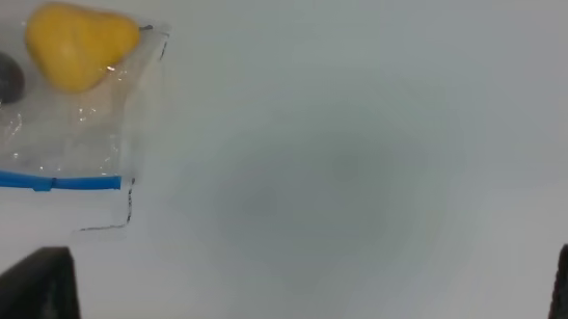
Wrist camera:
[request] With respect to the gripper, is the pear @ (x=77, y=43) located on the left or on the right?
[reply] To line up with the pear @ (x=77, y=43), the gripper must shift left.
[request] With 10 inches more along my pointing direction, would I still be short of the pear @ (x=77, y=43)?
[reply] yes
